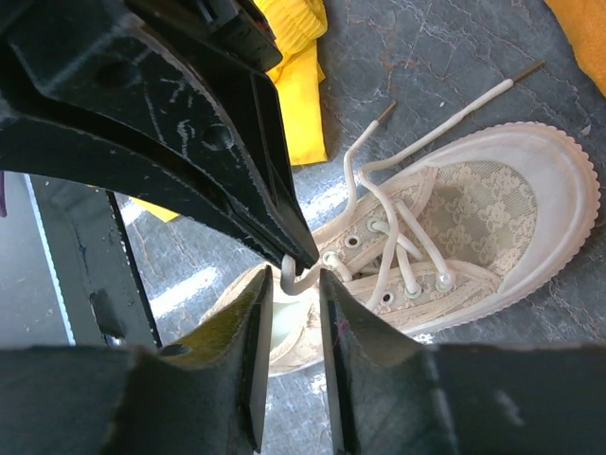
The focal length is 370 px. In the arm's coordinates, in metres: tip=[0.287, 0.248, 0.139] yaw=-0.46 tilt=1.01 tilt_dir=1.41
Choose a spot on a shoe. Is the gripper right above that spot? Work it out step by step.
Shoe: pixel (504, 199)
Spot straight below the gripper: (296, 280)
Offset right in the image ≈ 0.081 m
Offset up in the image ≈ 0.038 m
Image right, in the arm's axes = (cos(yaw), sin(yaw)) = (cos(-0.46), sin(-0.46)) = (0.896, -0.444)
Image up, in the arm's axes = (-sin(yaw), cos(yaw)) = (0.444, 0.896)
Move = offset right · image right + offset up · image up = 0.081 · (0.896, -0.444) + 0.038 · (0.444, 0.896) = (0.089, -0.002) m
Target = tip + move = (0.287, 0.248) + (0.089, -0.002) = (0.376, 0.246) m
Length of the move = √(0.089² + (-0.002)²) = 0.089 m
Lined up (within 0.02 m)? 0.089 ≥ 0.02, so no
